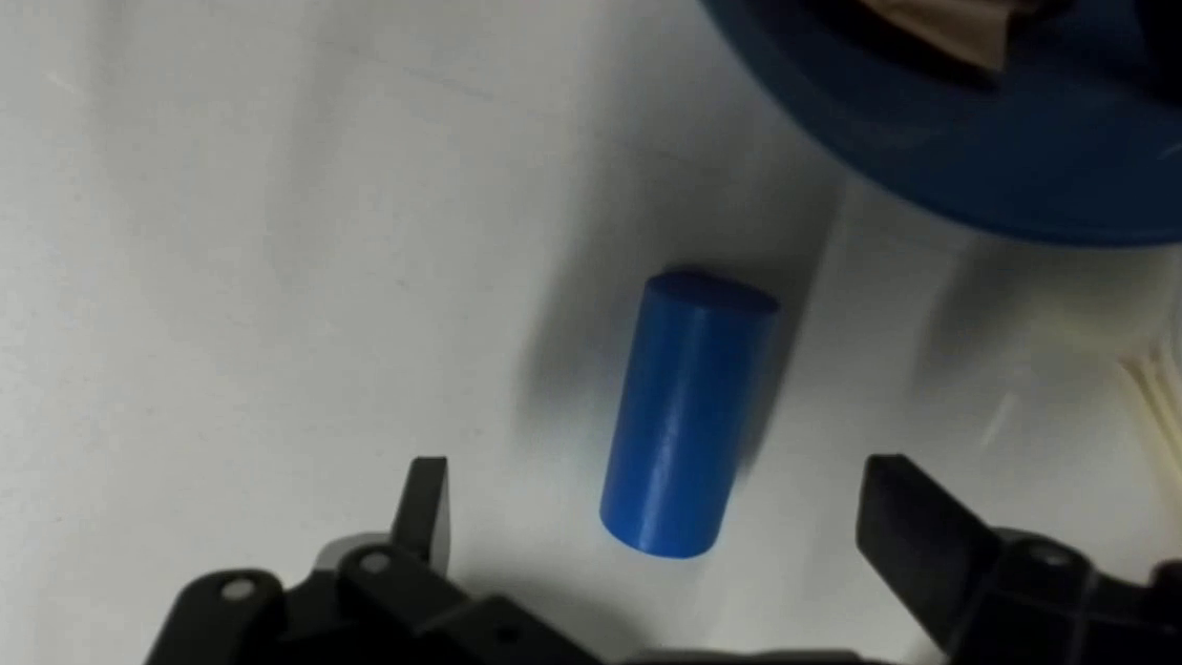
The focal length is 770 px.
width (the blue block at x=688, y=414) - 2.9 cm
the blue block at x=688, y=414 length - 6.4 cm
the blue block at x=688, y=414 depth from viewpoint - 16.1 cm
